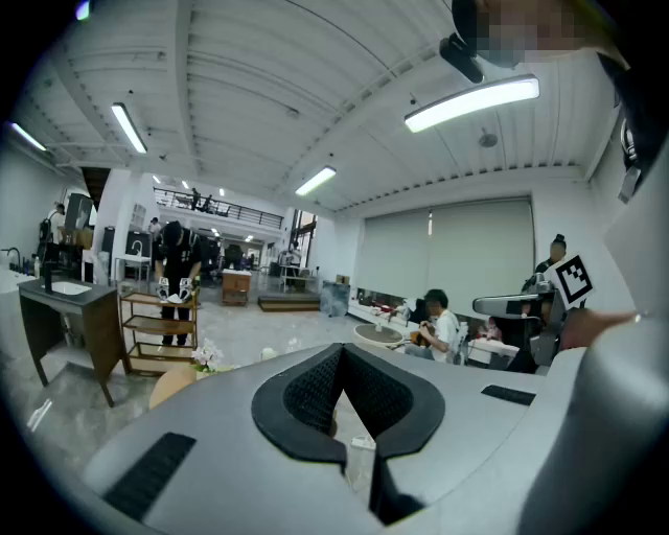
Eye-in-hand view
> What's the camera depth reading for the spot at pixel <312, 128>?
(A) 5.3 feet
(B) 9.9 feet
(A)
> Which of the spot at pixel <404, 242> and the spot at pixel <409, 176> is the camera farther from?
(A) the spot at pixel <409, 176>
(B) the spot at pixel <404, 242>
(B)
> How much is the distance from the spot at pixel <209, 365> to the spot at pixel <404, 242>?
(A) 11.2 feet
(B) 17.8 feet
(A)
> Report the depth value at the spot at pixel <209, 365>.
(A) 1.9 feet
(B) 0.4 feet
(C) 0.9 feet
(A)
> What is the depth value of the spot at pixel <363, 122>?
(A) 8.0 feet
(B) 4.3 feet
(B)
